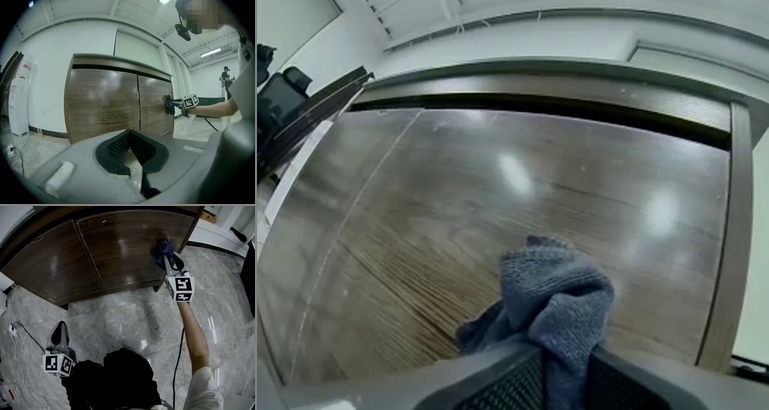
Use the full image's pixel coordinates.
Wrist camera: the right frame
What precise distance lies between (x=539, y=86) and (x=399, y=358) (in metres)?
0.279

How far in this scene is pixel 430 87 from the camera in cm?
33.7

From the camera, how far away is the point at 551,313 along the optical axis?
0.089 m

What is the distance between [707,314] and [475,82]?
34.1cm

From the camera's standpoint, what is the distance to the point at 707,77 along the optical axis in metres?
1.033

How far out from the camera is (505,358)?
0.076m

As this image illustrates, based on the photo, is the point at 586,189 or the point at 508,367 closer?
the point at 508,367

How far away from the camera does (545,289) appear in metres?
0.097

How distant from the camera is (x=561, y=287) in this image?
0.095m

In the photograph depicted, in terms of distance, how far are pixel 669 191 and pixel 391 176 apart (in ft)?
0.897

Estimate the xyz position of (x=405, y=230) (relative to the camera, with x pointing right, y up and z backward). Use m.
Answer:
(-0.097, -0.021, -0.197)

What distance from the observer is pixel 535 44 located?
152.7 centimetres

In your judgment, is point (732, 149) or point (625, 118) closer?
point (732, 149)

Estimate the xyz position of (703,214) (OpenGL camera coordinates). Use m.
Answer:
(0.116, -0.003, -0.105)

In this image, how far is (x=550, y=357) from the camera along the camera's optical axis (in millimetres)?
84

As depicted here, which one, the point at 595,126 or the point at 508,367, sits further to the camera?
the point at 595,126

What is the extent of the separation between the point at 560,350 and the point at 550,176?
119 mm
